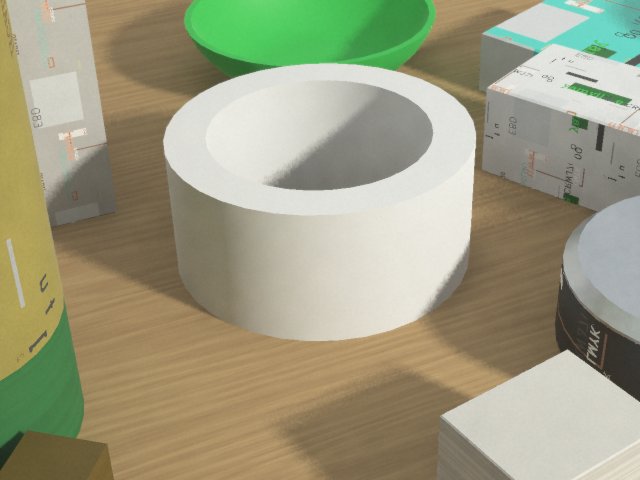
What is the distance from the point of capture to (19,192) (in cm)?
27.5

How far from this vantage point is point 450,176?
1.146 ft

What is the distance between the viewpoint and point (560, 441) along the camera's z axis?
276mm

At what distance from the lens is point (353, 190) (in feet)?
1.129

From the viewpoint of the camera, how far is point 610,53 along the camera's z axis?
46.5cm

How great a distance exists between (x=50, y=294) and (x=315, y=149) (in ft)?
0.494

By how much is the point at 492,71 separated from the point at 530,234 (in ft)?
0.363

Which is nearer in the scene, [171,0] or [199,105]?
[199,105]

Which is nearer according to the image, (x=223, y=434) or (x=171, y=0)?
(x=223, y=434)

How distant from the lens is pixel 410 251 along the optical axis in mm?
350

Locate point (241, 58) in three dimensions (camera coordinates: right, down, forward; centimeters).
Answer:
(-3.3, -7.6, 46.8)

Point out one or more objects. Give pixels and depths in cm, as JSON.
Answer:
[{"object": "bowl", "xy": [307, 32], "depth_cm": 54.7}]

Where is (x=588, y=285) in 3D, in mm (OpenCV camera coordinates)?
(77, 13, 324)

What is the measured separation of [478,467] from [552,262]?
13.1 centimetres

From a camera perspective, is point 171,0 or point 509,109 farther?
point 171,0

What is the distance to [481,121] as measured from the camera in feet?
1.570

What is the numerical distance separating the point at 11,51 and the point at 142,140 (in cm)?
20.6

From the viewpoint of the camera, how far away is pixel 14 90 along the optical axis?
26.9cm
